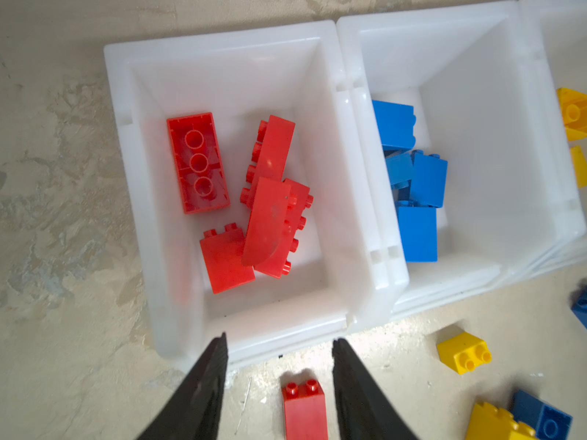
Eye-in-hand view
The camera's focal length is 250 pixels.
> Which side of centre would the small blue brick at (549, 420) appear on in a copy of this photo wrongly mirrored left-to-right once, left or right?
left
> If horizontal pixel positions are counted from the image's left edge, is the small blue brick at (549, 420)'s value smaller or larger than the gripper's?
larger
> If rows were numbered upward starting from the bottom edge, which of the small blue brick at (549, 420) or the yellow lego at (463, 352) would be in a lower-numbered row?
the small blue brick
